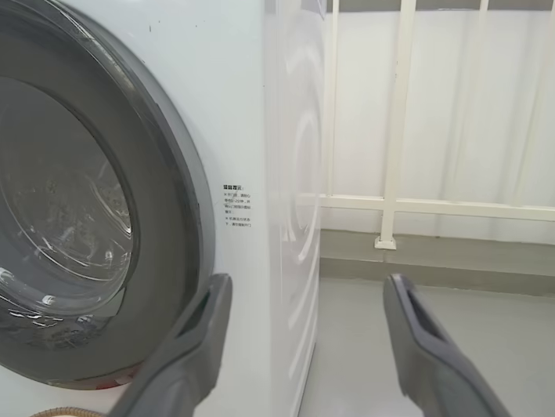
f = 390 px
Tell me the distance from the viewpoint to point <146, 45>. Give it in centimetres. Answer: 38.1 centimetres
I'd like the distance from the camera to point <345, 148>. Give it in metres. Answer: 1.254 metres
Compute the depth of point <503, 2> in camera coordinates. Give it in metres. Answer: 1.048 metres
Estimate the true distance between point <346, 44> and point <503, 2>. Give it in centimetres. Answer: 45.0 centimetres
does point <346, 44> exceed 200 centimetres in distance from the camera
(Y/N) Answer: N
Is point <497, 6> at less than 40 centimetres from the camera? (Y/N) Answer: N
